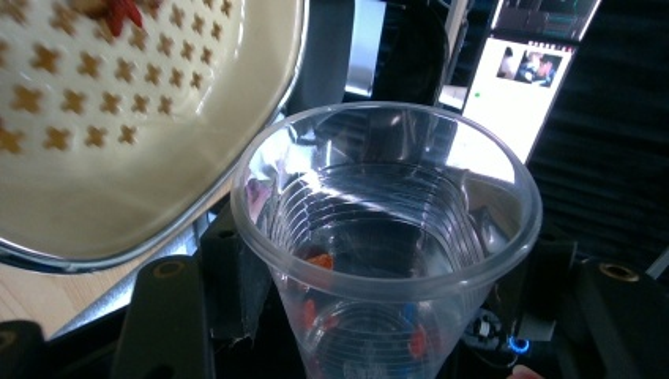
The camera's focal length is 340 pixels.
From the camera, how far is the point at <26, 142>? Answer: Roughly 0.088 m
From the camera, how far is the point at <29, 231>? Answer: Roughly 0.083 m
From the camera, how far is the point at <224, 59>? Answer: Roughly 0.149 m
